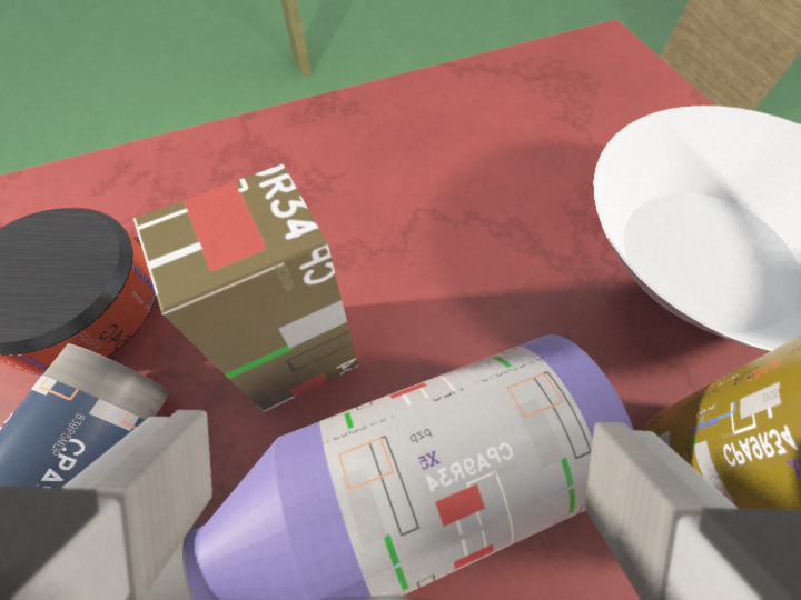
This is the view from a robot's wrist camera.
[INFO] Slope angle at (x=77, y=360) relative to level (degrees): 4
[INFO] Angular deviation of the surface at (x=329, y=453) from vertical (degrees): 65
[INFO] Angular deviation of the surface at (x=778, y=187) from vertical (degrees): 39
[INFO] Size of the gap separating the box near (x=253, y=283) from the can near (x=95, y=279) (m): 0.05
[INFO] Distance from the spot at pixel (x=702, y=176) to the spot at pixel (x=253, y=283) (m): 0.27
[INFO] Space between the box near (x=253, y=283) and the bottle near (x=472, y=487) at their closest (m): 0.03
